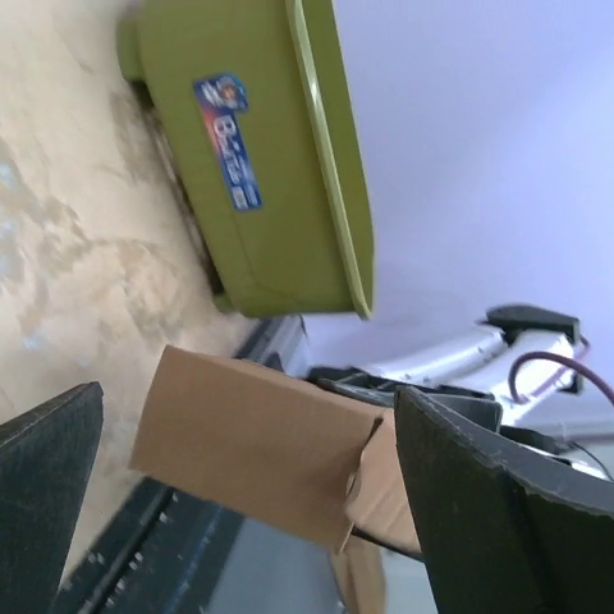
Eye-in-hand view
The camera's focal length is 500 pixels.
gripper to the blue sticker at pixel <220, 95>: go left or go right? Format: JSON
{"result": "left"}
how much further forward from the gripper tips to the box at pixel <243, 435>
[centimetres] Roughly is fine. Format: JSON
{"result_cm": 2}
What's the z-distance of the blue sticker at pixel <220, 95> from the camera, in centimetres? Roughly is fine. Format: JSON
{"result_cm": 41}
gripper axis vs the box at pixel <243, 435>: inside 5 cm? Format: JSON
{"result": false}
